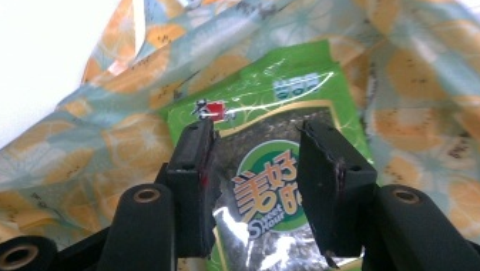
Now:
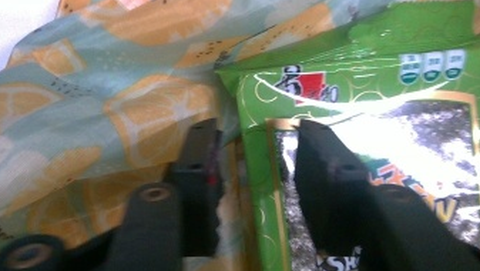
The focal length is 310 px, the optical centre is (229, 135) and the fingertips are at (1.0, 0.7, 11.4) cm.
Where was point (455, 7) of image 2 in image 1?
[314, 47]
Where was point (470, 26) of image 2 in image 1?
[329, 57]
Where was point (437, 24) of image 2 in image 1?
[303, 59]
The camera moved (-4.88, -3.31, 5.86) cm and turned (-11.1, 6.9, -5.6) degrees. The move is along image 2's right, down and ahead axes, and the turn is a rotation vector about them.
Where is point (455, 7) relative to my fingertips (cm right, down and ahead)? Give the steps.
In image 1: (314, 47)
Lens distortion: small
Without the rotation = (314, 47) rotated by (11.1, -6.9, 5.6) degrees = (291, -11)
Parallax in x = 291 - 455 = -164 px
Pixels from centre = 291 - 229 = 62 px
Depth = (focal length * move right - pixels from centre * move ahead) / parallax = (310 * (-4.88) - 62 * 5.86) / (-164) = (-1512.8 - 363.32) / (-164) = -1876.12 / (-164) = 11.4 cm
Right of the camera = (x - centre x) * depth / focal length = (455 - 229) * 11.4 / 310 = 8.3 cm
Down from the camera = (y - centre y) * depth / focal length = (7 - 135) * 11.4 / 310 = -4.7 cm
From the fingertips = (right, down, depth) - fingertips = (8.3, -4.7, 11.4) - (1.0, 0.7, 11.4) = (7.3, -5.4, 0.0) cm
Between the fingers? no
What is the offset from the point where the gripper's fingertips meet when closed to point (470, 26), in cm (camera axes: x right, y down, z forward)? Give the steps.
In image 1: (329, 57)
Lens distortion: small
Without the rotation = (329, 57) rotated by (11.1, -6.9, 5.6) degrees = (305, 2)
Parallax in x = 305 - 470 = -165 px
Pixels from centre = 305 - 229 = 76 px
Depth = (focal length * move right - pixels from centre * move ahead) / parallax = (310 * (-4.88) - 76 * 5.86) / (-165) = (-1512.8 - 445.36) / (-165) = -1958.16 / (-165) = 11.9 cm
Right of the camera = (x - centre x) * depth / focal length = (470 - 229) * 11.9 / 310 = 9.3 cm
Down from the camera = (y - centre y) * depth / focal length = (26 - 135) * 11.9 / 310 = -4.2 cm
From the fingertips = (right, down, depth) - fingertips = (9.3, -4.2, 11.9) - (1.0, 0.7, 11.4) = (8.3, -4.9, 0.5) cm
Between the fingers? no
